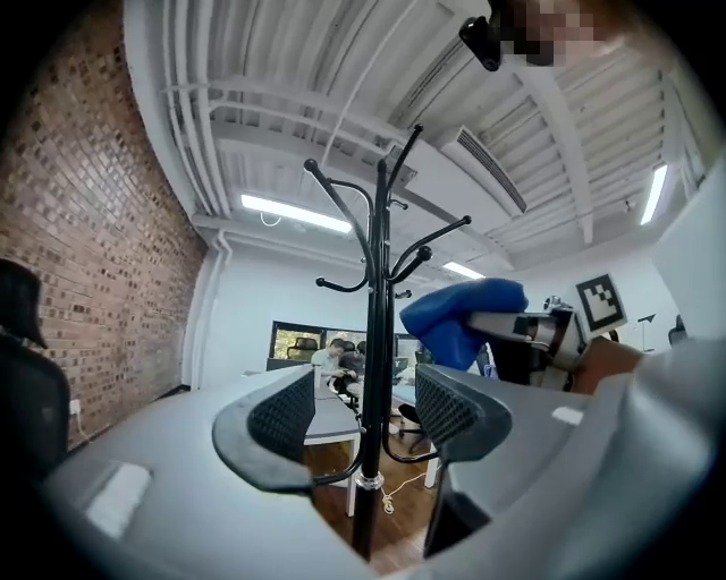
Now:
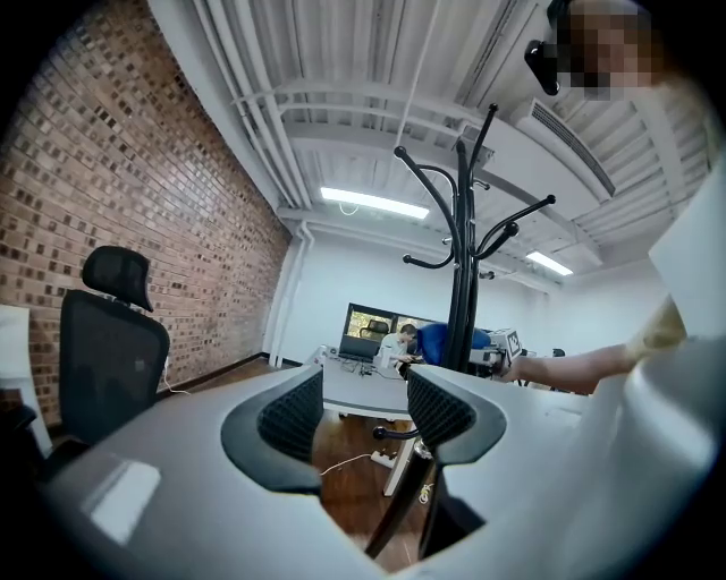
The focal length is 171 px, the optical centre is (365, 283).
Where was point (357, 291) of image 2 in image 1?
[281, 308]
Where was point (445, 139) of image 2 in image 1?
[372, 157]
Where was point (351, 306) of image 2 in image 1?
[275, 324]
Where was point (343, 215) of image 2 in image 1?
[264, 226]
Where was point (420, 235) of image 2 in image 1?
[344, 248]
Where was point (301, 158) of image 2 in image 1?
[225, 161]
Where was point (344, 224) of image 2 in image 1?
[265, 236]
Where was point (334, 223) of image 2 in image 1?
[254, 234]
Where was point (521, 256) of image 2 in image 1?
[438, 266]
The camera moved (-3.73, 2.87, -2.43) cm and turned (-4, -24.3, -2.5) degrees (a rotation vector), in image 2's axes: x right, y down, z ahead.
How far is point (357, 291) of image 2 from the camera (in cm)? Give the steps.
Match in image 1: (281, 308)
Lens distortion: small
With the camera's turn undone = (281, 308) rotated by (4, 24.3, 2.5) degrees = (359, 292)
Disparity in x = 359 - 357 = 2 px, too small to triangulate
Depth ~ 304.3 cm
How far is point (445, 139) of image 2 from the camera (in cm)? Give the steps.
Match in image 1: (372, 157)
Lens distortion: too large to triangulate
Depth ~ 129.2 cm
